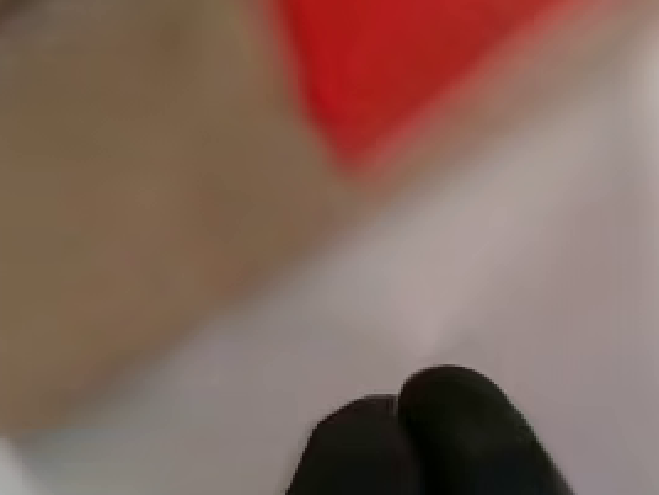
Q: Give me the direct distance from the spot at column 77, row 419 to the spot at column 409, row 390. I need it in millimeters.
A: It's about 48 millimeters.
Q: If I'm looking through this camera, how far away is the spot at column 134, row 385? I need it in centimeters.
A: 11.3 centimeters or so.
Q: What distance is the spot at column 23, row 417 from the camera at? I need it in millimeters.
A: 111 millimeters, roughly.
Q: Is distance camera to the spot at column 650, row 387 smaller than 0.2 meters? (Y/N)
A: Y.
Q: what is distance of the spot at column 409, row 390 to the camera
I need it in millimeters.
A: That's 84 millimeters.
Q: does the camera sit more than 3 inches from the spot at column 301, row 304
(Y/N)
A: Y.
